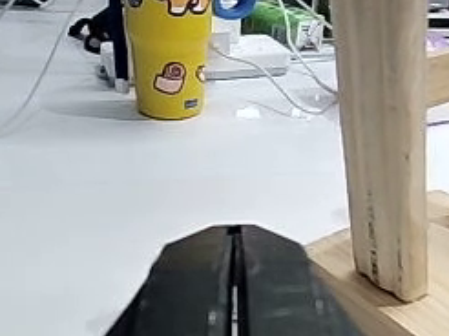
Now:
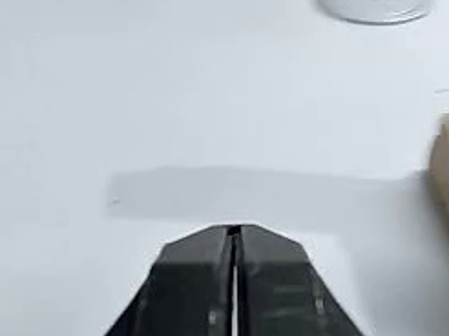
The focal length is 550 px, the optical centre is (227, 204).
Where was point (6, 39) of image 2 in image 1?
out of view
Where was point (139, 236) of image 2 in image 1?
out of view
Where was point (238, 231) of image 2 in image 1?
on the gripper
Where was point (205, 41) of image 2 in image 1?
out of view
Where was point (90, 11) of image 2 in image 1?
out of view
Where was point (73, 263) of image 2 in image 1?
out of view
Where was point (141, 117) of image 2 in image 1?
out of view
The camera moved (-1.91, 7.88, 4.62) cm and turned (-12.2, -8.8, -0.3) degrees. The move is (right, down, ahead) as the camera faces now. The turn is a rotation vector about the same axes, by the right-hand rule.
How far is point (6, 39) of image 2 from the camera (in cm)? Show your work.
In image 1: out of view, so can't triangulate
Depth ≈ 25.6 cm
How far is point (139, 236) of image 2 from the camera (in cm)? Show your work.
In image 1: out of view, so can't triangulate
Depth ≈ 16.1 cm
